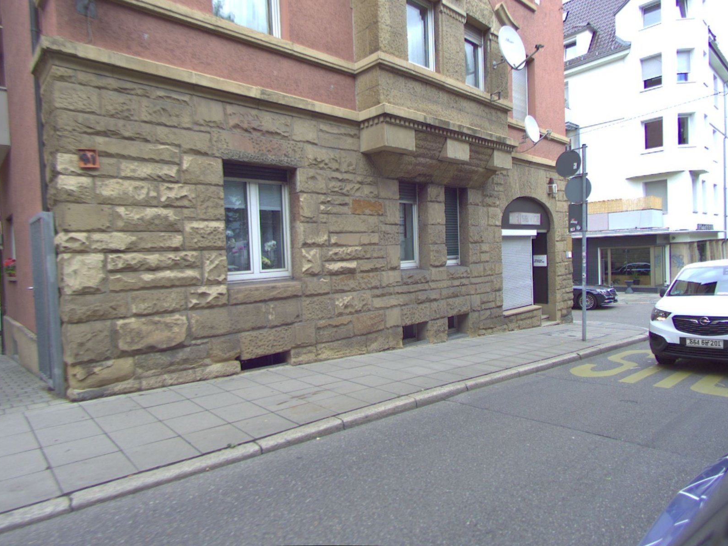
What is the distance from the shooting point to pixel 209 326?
599cm

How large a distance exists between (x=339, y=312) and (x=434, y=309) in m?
2.66

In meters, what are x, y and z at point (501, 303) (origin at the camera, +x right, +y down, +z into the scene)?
(3.37, 0.71, 11.39)

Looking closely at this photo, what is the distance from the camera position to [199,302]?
5.88 m

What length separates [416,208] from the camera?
9.64m

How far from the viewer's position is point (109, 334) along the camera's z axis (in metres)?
5.10

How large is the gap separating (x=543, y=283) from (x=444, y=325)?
569 centimetres

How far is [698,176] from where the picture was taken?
85.8ft

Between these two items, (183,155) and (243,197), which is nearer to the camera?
(183,155)

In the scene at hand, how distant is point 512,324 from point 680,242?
1898 cm

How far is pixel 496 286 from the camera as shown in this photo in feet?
36.9

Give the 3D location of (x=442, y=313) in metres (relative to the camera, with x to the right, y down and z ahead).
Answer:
(1.64, 0.83, 9.72)

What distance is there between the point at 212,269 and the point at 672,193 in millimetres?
26983

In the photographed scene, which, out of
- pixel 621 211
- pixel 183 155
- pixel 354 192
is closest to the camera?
pixel 183 155

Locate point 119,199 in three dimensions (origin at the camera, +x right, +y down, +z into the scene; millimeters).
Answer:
(-2906, -839, 5177)

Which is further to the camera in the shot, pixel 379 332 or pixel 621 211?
pixel 621 211

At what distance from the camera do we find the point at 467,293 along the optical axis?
10.4 meters

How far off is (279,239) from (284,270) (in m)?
0.64

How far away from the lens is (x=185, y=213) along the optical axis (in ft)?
18.9

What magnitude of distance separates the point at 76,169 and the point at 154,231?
3.53 feet

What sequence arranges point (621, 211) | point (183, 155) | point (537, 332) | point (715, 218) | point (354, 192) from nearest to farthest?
point (183, 155) → point (354, 192) → point (537, 332) → point (621, 211) → point (715, 218)

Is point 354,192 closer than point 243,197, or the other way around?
point 243,197

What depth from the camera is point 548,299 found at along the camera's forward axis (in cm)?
1402
